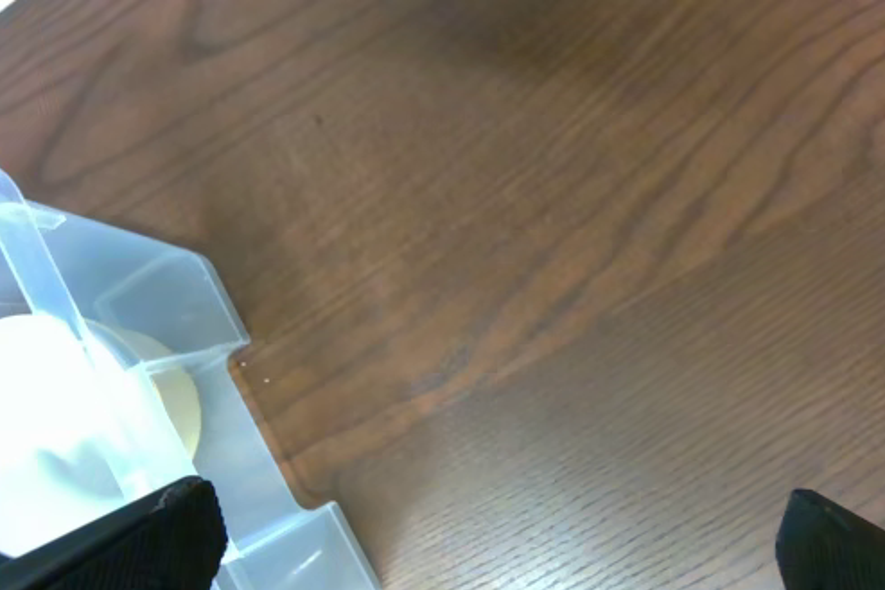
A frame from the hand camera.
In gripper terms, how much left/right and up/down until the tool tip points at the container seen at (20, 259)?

left: 17.2 centimetres; up: 0.5 centimetres

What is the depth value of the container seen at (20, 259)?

approximately 20.9 centimetres

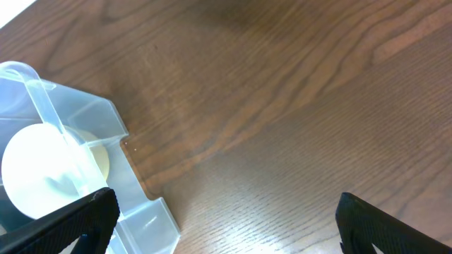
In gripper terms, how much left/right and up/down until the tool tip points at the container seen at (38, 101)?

left: 17.2 centimetres; up: 0.5 centimetres

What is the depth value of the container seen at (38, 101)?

approximately 20.9 centimetres

